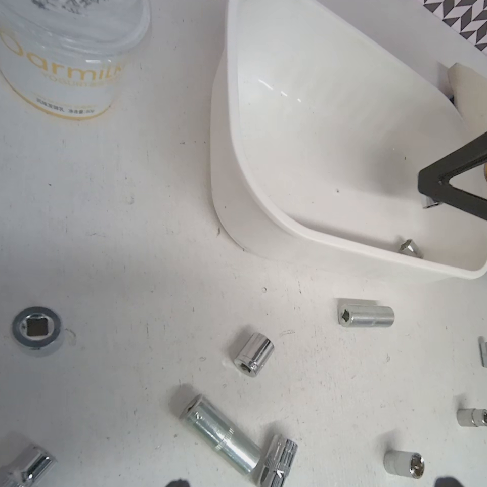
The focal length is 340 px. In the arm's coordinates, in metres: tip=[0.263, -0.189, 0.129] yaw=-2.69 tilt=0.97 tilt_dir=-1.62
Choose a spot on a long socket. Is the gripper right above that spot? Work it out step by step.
Long socket: at (221, 434)
Spot straight below the gripper: (169, 449)
Offset right in the picture ≈ 0.021 m
Offset up in the picture ≈ 0.007 m
Picture right, in the arm's axes = (cos(yaw), sin(yaw)) = (cos(-2.69), sin(-2.69)) = (-0.900, -0.436)
Picture up, in the arm's axes = (-sin(yaw), cos(yaw)) = (0.436, -0.900)
Move = offset right × picture right + offset up × picture up = 0.021 × (-0.900, -0.436) + 0.007 × (0.436, -0.900) = (-0.016, -0.015) m
Goal = tip + move = (0.263, -0.189) + (-0.016, -0.015) = (0.247, -0.204) m
Length of the move = √((-0.016)² + (-0.015)²) = 0.022 m
Lined up (within 0.02 m)? 0.022 ≥ 0.02, so no
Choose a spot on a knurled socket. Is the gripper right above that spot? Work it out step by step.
Knurled socket: at (278, 459)
Spot straight below the gripper: (169, 449)
Offset right in the picture ≈ 0.059 m
Offset up in the picture ≈ -0.006 m
Picture right, in the arm's axes = (cos(yaw), sin(yaw)) = (cos(-2.69), sin(-2.69)) = (-0.900, -0.436)
Picture up, in the arm's axes = (-sin(yaw), cos(yaw)) = (0.436, -0.900)
Move = offset right × picture right + offset up × picture up = 0.059 × (-0.900, -0.436) + (-0.006) × (0.436, -0.900) = (-0.056, -0.020) m
Goal = tip + move = (0.263, -0.189) + (-0.056, -0.020) = (0.207, -0.209) m
Length of the move = √((-0.056)² + (-0.020)²) = 0.059 m
Lined up (within 0.02 m)? 0.059 ≥ 0.02, so no
